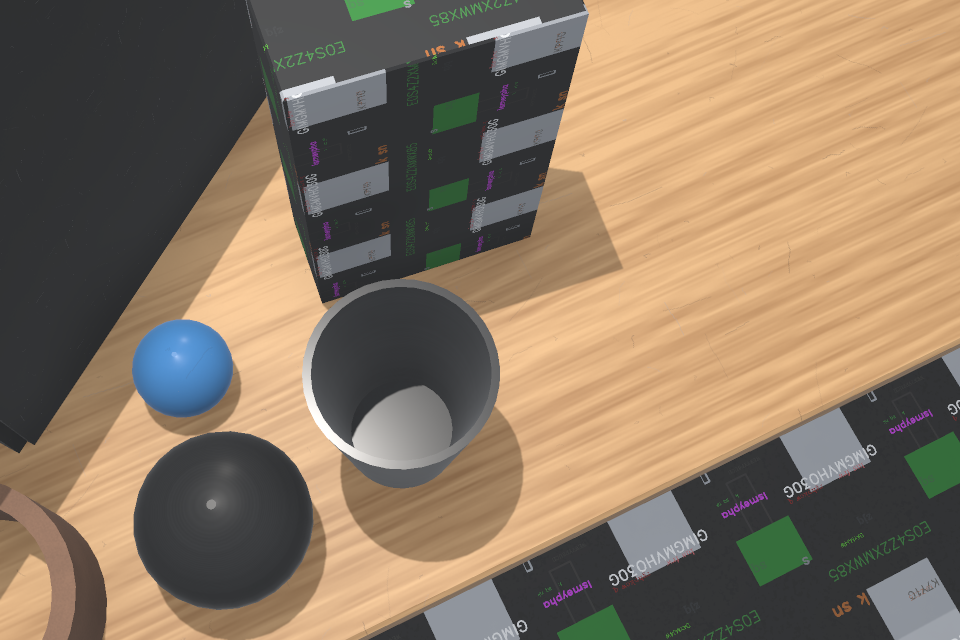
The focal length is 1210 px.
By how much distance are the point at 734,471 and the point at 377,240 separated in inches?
30.89

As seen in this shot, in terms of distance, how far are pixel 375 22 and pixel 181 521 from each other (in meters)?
0.188

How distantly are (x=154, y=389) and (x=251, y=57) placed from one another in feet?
0.484

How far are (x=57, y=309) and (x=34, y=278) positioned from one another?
32 mm

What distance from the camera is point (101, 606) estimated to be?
0.469 meters

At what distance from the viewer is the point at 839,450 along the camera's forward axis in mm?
1196

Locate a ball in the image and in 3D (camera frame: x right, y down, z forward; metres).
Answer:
[182,368], at (-0.116, 0.019, 0.469)

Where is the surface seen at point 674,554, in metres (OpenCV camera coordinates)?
(0.186, 0.224, 1.154)

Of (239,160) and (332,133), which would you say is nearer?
(332,133)

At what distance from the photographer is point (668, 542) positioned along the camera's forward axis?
3.795ft

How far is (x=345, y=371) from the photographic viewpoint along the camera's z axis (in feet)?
1.532

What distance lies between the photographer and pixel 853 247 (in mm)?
546

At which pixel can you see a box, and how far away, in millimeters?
(413, 125), 394 millimeters

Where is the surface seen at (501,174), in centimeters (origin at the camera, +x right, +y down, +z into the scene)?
(0.8, -5.5, 45.9)

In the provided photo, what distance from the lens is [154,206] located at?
0.492 m

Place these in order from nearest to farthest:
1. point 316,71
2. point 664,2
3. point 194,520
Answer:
point 316,71, point 194,520, point 664,2

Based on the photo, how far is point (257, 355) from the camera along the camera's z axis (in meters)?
0.513

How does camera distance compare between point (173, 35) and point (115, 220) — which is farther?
point (115, 220)

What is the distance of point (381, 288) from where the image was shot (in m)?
0.428
